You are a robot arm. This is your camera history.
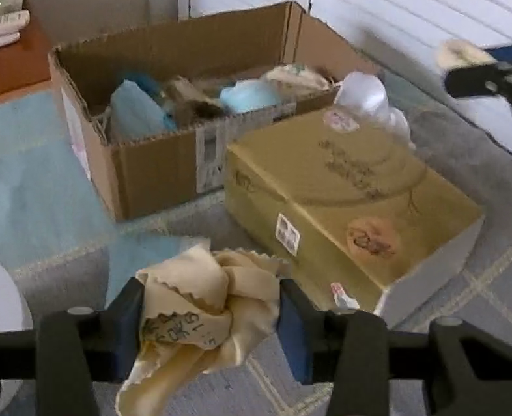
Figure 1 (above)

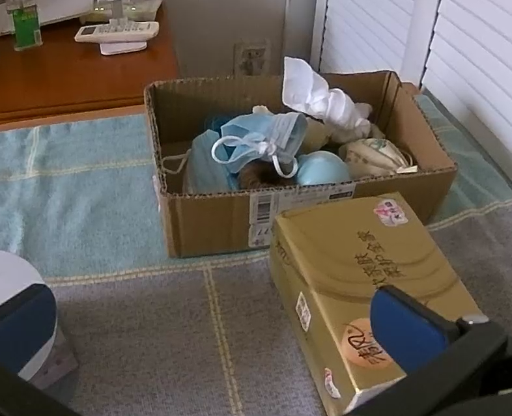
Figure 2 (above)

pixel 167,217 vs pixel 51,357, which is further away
pixel 167,217
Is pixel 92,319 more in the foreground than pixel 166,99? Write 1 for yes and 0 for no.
1
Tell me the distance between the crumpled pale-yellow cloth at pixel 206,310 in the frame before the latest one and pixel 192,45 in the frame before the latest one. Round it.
0.32 m
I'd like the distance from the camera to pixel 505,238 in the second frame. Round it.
0.37 m
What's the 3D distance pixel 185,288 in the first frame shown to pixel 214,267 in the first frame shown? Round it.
0.01 m
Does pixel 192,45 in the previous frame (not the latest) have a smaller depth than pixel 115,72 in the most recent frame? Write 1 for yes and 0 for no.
1
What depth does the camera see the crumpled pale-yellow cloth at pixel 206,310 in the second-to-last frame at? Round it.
0.13 m
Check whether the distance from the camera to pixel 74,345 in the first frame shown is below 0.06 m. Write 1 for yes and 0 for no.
0
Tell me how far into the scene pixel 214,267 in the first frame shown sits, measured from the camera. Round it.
0.14 m
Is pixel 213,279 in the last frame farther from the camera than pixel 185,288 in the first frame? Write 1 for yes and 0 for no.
1
